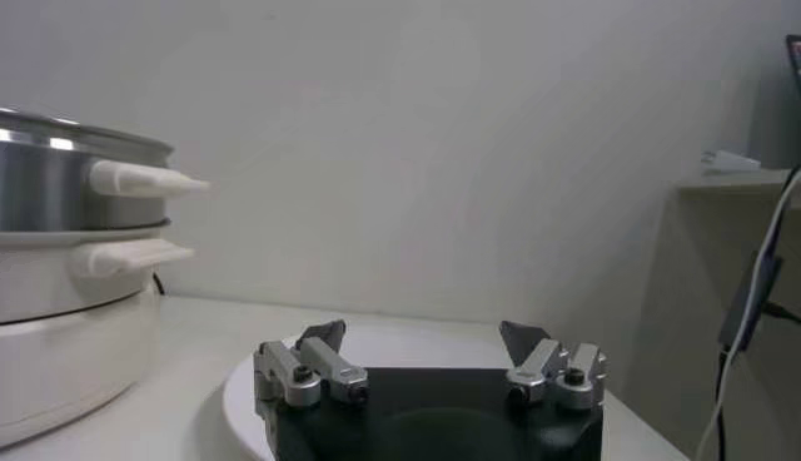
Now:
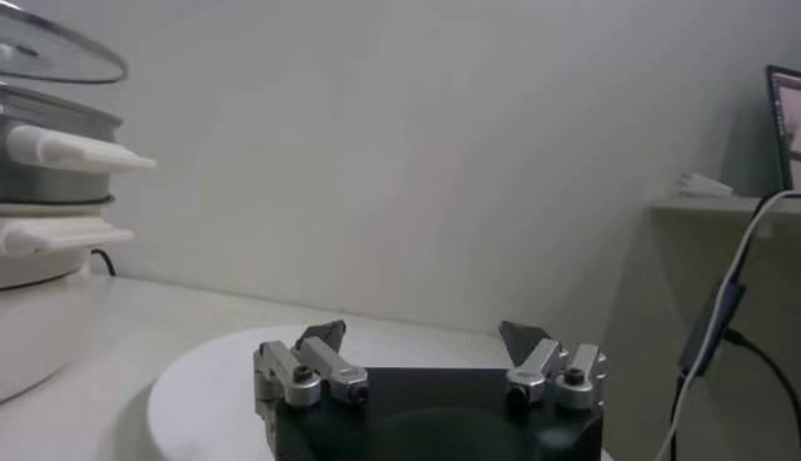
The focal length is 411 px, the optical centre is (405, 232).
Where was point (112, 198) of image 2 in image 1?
[168, 221]
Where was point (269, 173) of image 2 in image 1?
[300, 186]
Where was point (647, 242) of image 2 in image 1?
[676, 223]
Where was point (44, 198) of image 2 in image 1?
[114, 224]
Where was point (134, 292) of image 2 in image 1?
[185, 308]
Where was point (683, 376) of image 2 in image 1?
[725, 352]
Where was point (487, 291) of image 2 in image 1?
[519, 283]
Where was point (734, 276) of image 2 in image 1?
[769, 248]
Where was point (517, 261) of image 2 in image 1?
[546, 252]
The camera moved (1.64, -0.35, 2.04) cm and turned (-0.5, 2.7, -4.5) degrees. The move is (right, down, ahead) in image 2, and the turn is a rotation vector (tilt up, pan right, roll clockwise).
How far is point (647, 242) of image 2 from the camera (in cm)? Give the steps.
Match in image 1: (676, 223)
Lens distortion: small
With the camera's turn undone = (676, 223) rotated by (0.5, -2.7, 4.5) degrees = (649, 240)
Parallax in x = 649 - 647 = 2 px, too small to triangulate
Depth by eye ≈ 75.1 cm
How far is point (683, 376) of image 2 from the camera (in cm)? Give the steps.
Match in image 1: (725, 352)
Lens distortion: small
With the camera's turn undone = (725, 352) rotated by (0.5, -2.7, 4.5) degrees = (684, 367)
Parallax in y = 367 - 376 = -9 px, too small to triangulate
Depth by eye ≈ 52.1 cm
